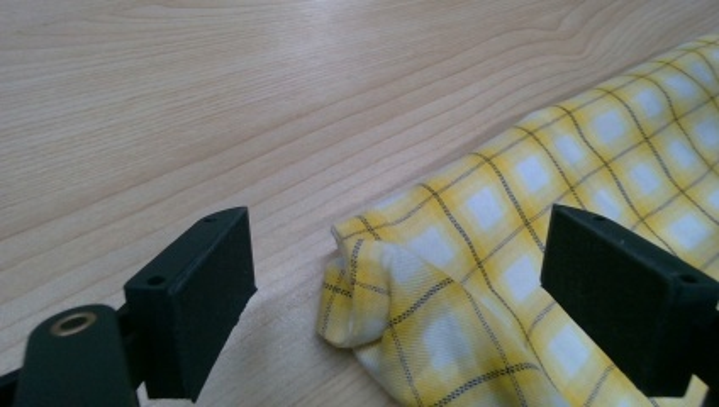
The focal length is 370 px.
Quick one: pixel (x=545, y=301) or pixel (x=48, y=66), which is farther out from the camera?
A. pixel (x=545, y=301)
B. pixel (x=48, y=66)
B

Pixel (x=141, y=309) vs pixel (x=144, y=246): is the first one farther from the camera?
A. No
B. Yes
A

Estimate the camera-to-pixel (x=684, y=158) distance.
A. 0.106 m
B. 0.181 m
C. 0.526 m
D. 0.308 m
B

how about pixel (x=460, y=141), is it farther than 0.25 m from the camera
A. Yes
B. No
B

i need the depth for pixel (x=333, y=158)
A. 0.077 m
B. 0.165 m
B

